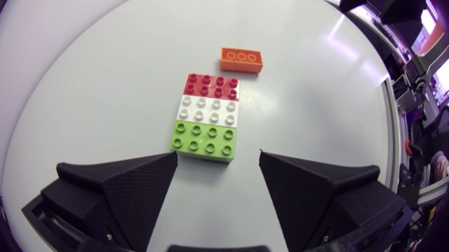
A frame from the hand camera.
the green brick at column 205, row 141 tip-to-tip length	6.2 cm
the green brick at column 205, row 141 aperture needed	3.3 cm
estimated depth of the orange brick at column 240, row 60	22.9 cm
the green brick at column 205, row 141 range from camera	15.3 cm
